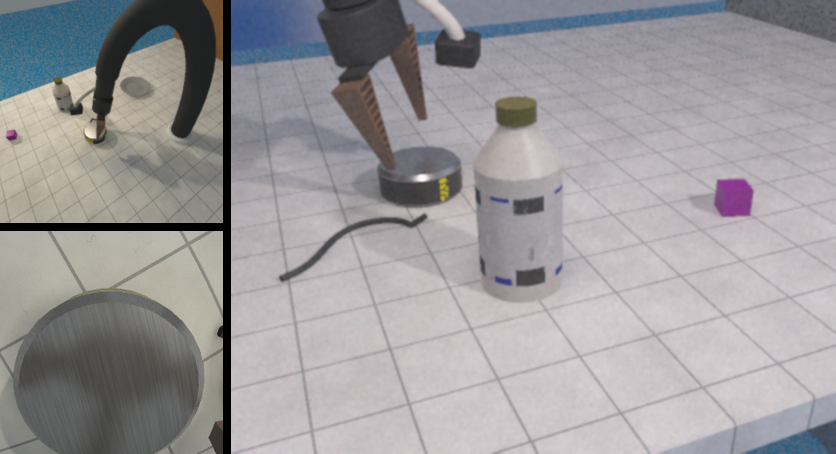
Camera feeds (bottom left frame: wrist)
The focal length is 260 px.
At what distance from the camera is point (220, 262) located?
130 millimetres

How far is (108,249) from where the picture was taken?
0.420 feet

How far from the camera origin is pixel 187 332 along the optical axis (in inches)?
4.18

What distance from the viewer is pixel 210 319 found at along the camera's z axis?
0.452ft
